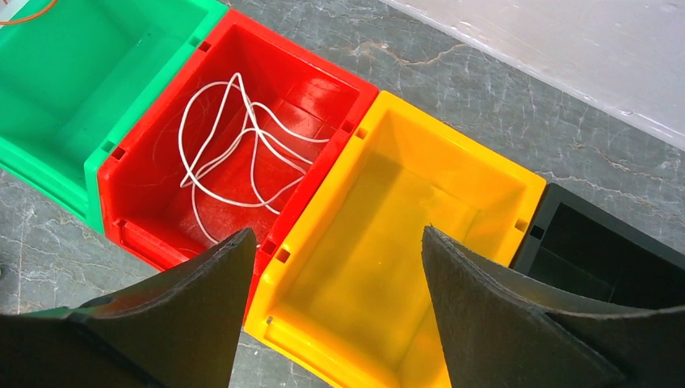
Compared with the jaws, is the black bin at <586, 254> on the left or the right?
right

What's the remaining forward stroke to the black bin at <586, 254>, in inches?
1.8

Current distance from fingertips to the yellow bin at <341, 311>, in inches?
5.4

